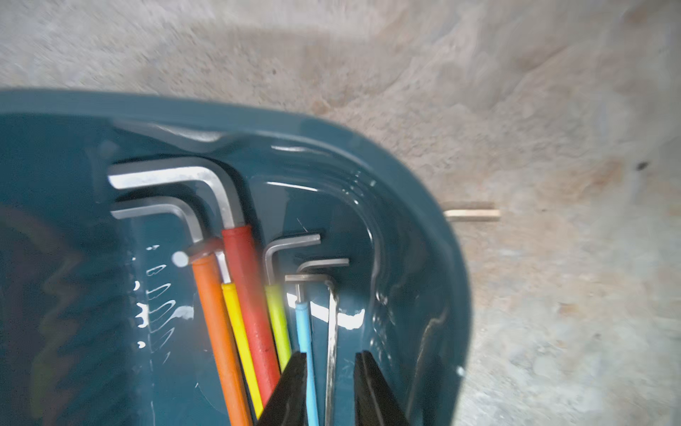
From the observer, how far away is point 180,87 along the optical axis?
117mm

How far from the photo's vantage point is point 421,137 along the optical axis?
112 mm

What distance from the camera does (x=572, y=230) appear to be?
0.374 ft

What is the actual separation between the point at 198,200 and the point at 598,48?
18.6 centimetres

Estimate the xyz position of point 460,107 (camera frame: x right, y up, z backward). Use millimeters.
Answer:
(59, 49, -108)

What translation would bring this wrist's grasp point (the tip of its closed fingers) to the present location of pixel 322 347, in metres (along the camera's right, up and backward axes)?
(-0.006, -0.019, -0.048)

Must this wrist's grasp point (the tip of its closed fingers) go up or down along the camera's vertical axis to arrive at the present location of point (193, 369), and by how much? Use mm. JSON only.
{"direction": "down", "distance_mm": 32}

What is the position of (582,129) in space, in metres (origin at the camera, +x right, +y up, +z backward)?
(0.111, 0.039, -0.106)

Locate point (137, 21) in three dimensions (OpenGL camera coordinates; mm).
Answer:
(-92, 89, -114)

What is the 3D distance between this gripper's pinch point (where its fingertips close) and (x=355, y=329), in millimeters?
48

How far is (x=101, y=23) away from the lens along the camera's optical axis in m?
0.115

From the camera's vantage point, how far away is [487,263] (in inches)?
4.76

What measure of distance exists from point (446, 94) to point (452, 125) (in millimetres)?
13

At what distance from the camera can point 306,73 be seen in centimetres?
11.1

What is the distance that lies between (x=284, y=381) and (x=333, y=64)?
0.120 metres

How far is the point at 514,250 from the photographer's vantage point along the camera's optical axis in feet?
0.389

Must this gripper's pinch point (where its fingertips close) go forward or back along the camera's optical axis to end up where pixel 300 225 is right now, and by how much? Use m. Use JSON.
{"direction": "forward", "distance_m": 0.028}

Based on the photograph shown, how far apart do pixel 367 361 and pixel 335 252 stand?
0.180 feet

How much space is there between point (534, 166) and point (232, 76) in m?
0.147

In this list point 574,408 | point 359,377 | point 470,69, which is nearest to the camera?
point 359,377

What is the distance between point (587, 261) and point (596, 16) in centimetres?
9.9

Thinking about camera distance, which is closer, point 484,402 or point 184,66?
point 184,66

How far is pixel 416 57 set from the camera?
10.6 cm

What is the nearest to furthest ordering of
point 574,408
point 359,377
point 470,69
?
1. point 359,377
2. point 470,69
3. point 574,408

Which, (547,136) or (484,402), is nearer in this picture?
(547,136)

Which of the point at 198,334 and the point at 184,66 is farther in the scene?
the point at 198,334

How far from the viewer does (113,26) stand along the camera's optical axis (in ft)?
0.378
